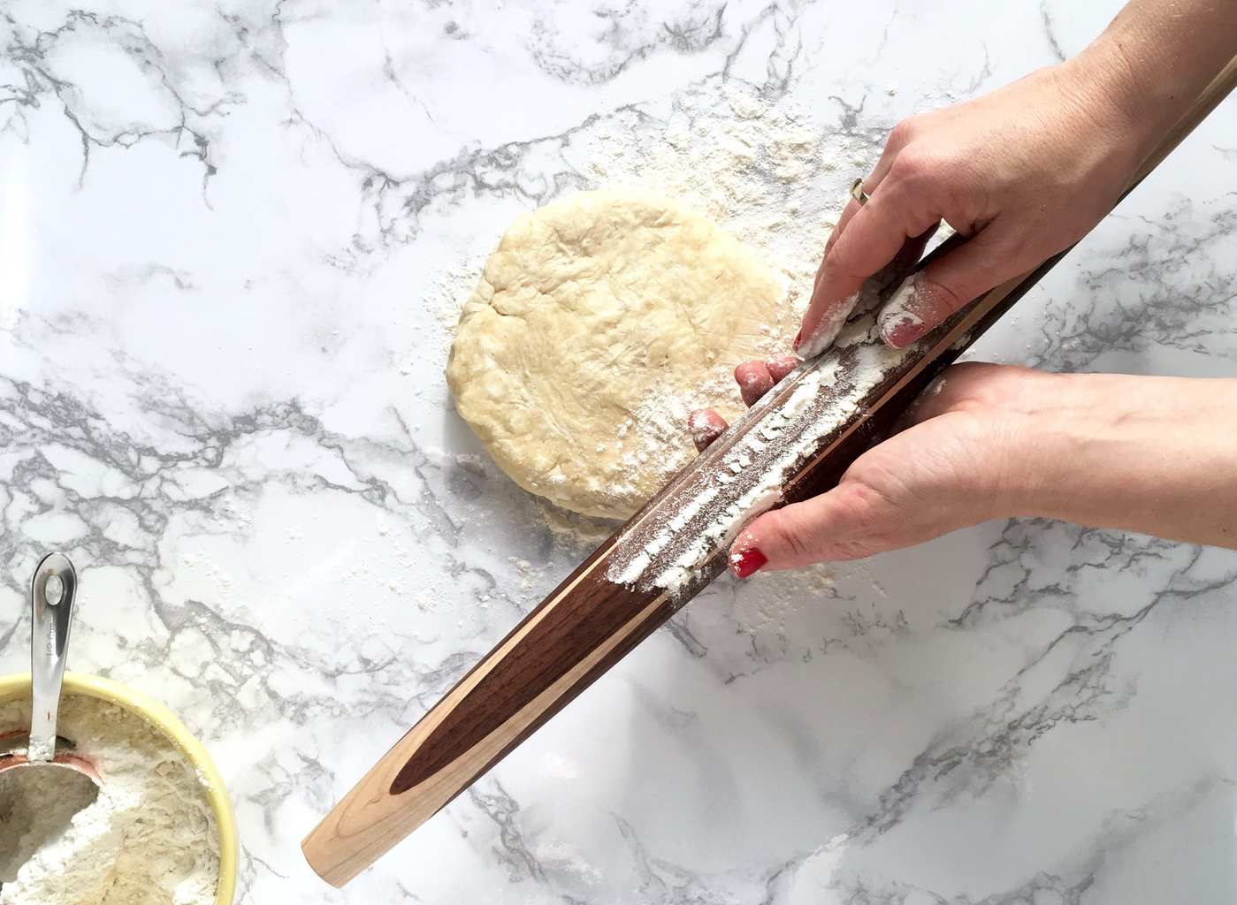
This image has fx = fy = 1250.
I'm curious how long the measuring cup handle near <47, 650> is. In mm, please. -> 96 millimeters
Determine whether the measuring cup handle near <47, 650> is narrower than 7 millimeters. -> no
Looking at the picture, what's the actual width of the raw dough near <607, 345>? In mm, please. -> 151 millimeters
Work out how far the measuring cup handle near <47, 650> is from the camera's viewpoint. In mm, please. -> 578 millimeters
